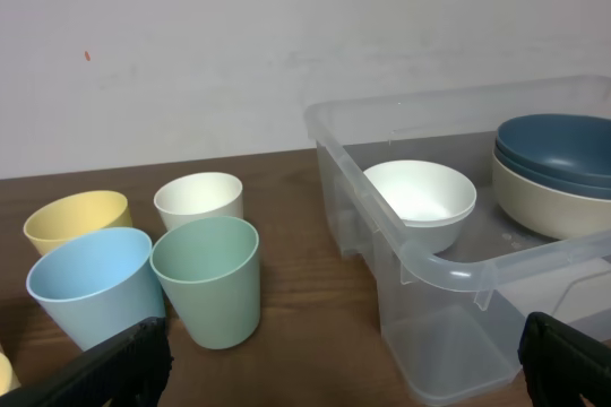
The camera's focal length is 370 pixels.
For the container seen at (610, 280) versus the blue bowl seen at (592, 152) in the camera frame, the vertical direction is down.
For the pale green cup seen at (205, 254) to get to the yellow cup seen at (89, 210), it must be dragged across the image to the left.
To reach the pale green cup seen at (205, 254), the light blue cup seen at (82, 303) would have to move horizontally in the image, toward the right.
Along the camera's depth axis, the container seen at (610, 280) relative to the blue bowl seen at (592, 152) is closer.
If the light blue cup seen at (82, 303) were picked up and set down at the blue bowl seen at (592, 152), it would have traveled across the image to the right.
